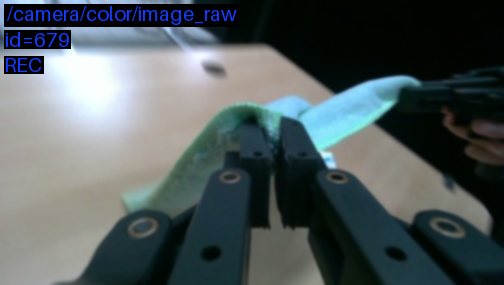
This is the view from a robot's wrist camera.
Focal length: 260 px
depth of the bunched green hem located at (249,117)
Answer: 116 mm
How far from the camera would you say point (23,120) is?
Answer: 269 mm
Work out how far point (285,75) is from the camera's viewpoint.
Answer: 576 mm
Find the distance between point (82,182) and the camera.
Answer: 242 mm
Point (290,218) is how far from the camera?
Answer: 87 mm
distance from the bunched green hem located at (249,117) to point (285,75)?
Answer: 486 mm
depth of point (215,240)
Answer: 53 mm
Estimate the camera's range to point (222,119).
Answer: 124 mm
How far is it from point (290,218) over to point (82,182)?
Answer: 232 mm
